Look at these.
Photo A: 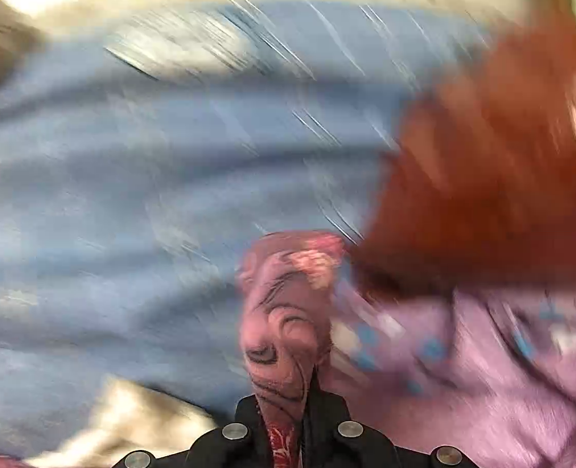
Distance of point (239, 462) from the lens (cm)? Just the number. 6.9
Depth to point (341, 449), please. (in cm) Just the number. 7.1
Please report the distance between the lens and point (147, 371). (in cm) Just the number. 20.8
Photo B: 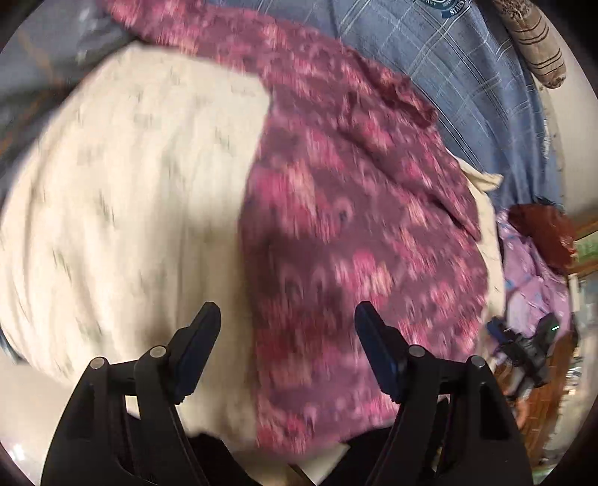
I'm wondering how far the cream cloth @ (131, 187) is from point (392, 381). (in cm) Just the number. 17.2
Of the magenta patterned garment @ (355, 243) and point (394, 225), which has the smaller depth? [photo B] magenta patterned garment @ (355, 243)
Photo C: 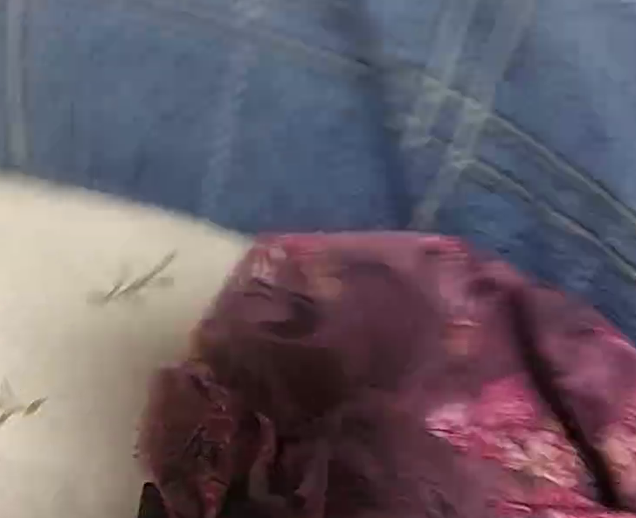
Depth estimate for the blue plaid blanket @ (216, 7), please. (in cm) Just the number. 13.6
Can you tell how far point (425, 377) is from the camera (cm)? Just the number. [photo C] 14.3
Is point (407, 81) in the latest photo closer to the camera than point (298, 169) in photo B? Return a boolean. true
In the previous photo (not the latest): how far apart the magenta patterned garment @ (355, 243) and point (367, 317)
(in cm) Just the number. 10.3
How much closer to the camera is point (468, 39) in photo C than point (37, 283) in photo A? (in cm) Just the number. 4.2
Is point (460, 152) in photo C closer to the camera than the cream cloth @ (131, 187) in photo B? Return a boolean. false
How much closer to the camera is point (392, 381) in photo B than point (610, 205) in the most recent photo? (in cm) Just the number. 10.4
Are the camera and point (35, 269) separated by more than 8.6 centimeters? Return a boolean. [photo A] true
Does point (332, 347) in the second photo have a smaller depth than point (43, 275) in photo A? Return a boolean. true
